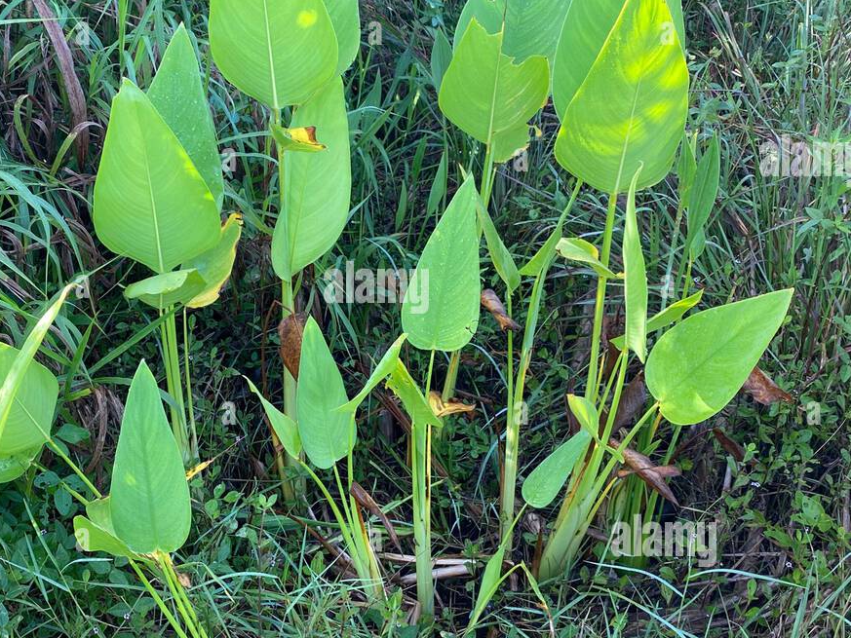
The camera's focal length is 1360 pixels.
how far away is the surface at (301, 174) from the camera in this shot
About 95.2 inches.
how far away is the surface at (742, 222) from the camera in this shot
About 112.3 inches.
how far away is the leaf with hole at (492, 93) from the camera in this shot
About 93.0 inches.
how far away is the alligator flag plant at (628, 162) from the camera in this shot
About 86.7 inches.
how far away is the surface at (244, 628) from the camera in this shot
About 94.4 inches.
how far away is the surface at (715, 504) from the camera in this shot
About 106.4 inches.
